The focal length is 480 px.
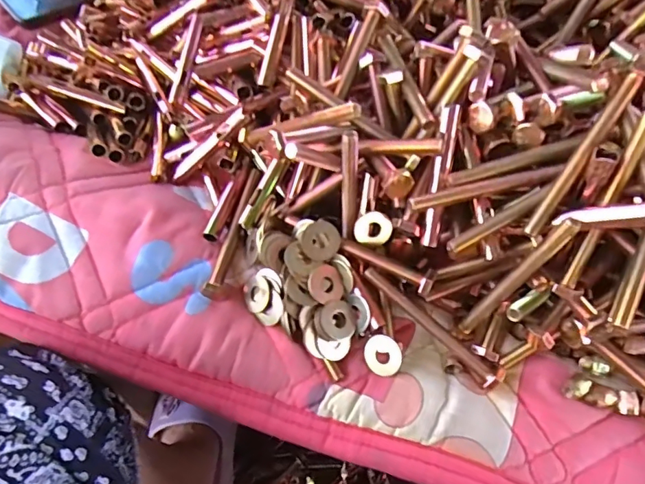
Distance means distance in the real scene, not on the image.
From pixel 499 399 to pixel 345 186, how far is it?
161mm

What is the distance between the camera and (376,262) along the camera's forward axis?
31.0 centimetres

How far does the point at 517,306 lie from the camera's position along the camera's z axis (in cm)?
28.1

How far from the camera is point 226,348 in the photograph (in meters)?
0.303

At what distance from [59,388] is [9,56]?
1.056 ft

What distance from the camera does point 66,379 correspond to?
286mm

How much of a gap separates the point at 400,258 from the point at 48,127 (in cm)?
31.6

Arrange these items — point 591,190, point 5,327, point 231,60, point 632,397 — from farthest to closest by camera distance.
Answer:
point 231,60 → point 5,327 → point 632,397 → point 591,190

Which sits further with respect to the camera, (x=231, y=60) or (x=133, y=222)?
(x=231, y=60)

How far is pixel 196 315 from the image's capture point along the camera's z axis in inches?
12.34

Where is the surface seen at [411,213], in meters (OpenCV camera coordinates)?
(0.054, -0.017, 0.293)

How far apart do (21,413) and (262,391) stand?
0.128 meters

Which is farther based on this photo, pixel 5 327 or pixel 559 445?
pixel 5 327

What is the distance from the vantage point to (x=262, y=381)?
0.299m

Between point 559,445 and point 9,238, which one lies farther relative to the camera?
point 9,238

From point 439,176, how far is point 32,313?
0.909ft

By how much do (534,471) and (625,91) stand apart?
21.5 cm

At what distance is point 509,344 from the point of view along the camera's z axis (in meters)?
0.311

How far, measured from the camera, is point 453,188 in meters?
0.276

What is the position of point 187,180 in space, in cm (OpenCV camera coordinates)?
(-10.5, -4.8, 37.4)

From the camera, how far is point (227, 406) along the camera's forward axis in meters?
0.304

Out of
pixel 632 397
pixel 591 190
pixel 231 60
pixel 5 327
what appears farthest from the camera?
pixel 231 60

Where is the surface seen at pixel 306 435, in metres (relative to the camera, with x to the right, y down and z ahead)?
(-0.010, 0.117, 0.291)
